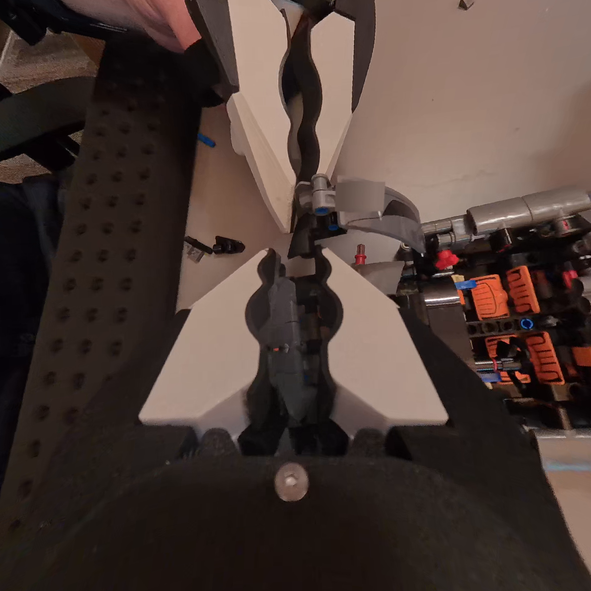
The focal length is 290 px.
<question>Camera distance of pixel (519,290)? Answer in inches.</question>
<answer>About 5.9 inches.</answer>
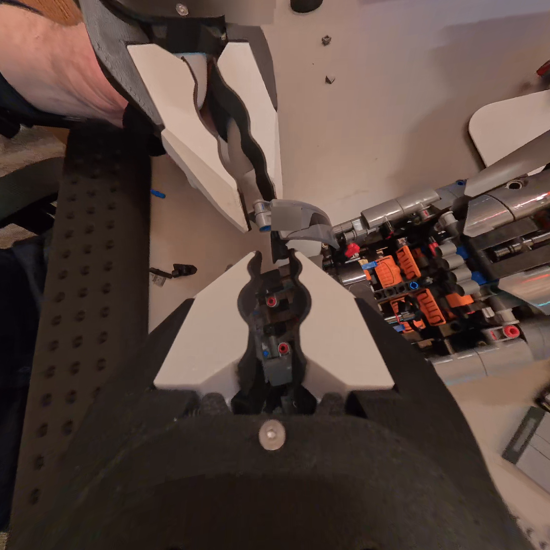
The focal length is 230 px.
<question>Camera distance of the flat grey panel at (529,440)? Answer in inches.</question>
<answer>About 5.7 inches.</answer>
